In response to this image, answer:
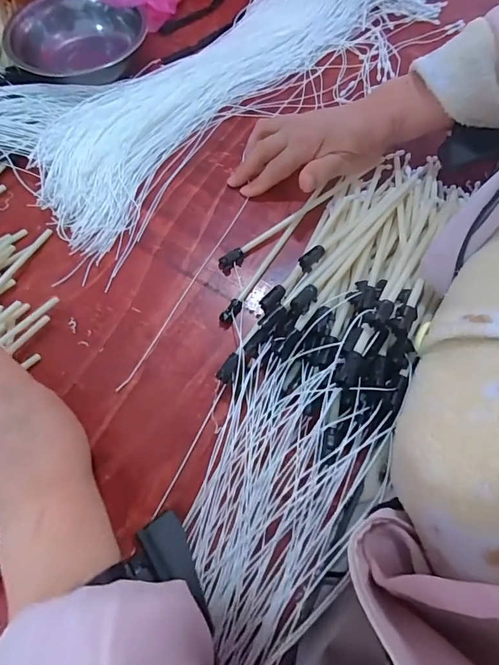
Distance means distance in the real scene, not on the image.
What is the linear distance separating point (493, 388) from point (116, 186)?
1.180 ft

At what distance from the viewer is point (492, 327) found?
20.8 centimetres

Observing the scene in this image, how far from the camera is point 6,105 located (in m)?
0.383

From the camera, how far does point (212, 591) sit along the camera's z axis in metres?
0.297

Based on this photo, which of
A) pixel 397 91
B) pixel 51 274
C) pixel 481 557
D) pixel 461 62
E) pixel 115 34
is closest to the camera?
pixel 481 557

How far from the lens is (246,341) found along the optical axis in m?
0.315

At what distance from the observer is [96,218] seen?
1.217ft

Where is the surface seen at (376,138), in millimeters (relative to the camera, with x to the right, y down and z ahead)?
(114, -180, 325)

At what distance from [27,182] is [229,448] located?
1.089ft

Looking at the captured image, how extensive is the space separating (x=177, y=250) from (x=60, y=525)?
0.231 m

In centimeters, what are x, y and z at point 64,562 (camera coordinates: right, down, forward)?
(-9.8, 11.4, 23.6)

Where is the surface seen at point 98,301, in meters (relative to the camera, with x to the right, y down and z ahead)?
(-0.139, -0.036, 0.360)

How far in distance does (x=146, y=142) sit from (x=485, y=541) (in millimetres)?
418

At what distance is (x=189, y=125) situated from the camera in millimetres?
410

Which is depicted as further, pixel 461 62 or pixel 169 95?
pixel 169 95

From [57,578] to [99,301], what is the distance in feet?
0.675

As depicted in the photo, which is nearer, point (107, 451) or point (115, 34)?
point (107, 451)

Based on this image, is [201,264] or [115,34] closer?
[201,264]

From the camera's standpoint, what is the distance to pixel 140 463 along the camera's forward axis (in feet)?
1.070

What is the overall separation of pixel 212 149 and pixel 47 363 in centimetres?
27.0

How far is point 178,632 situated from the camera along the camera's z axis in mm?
236

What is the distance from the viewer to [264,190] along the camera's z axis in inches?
14.94

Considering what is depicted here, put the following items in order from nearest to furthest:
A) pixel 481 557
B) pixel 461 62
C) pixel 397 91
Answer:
pixel 481 557
pixel 461 62
pixel 397 91
